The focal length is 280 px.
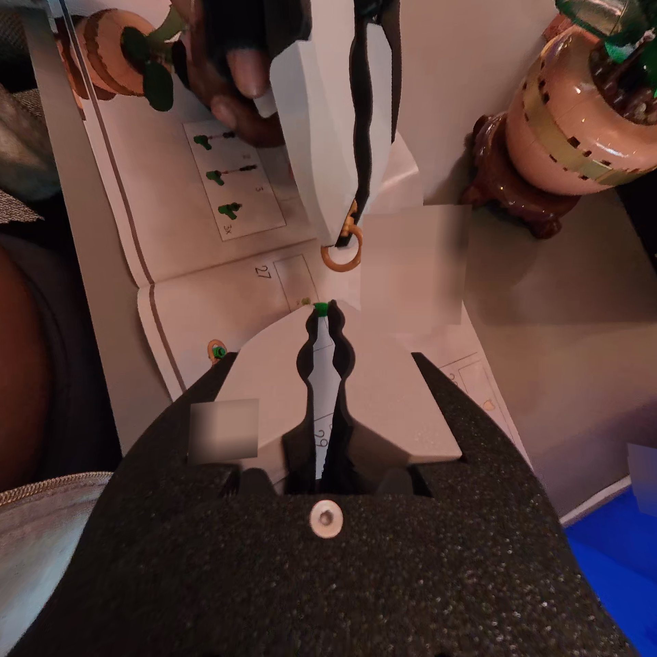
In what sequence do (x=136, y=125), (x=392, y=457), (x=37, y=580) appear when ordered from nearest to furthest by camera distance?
(x=392, y=457), (x=37, y=580), (x=136, y=125)

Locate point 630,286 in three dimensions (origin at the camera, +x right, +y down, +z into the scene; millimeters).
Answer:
(226, -31, 206)

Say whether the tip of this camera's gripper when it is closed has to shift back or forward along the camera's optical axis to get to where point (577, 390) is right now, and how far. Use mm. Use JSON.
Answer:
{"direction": "forward", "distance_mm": 39}

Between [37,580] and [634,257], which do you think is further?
[634,257]

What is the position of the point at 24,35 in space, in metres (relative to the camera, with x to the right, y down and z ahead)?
(-0.184, -0.177, 0.167)

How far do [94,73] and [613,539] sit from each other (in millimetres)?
373

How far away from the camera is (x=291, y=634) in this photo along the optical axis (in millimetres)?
38

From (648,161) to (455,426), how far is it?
0.169 meters

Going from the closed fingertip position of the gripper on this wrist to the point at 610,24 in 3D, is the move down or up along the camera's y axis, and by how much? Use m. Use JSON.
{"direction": "up", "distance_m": 0.112}

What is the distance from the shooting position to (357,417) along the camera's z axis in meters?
0.072

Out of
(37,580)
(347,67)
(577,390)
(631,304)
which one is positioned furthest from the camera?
(631,304)

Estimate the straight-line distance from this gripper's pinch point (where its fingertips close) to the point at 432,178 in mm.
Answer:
127

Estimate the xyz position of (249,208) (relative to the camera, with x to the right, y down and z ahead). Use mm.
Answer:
(-46, -70, 161)

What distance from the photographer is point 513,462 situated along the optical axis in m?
0.063

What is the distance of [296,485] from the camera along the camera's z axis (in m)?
0.141

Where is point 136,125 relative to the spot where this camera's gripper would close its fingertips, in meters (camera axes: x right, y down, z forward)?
(-0.108, -0.106, 0.014)

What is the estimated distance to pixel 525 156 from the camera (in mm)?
149

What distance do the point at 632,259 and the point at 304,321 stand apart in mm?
268

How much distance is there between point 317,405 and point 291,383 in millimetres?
73

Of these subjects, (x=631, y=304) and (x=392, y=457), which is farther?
(x=631, y=304)

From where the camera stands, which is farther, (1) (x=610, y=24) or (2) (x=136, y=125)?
(2) (x=136, y=125)

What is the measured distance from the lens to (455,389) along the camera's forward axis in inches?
3.19

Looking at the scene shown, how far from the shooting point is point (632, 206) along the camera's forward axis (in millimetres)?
214

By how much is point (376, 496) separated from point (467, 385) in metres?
0.139

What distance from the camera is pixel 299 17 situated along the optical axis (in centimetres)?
7.3

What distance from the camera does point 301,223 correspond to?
6.52 inches

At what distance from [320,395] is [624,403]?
0.210 metres
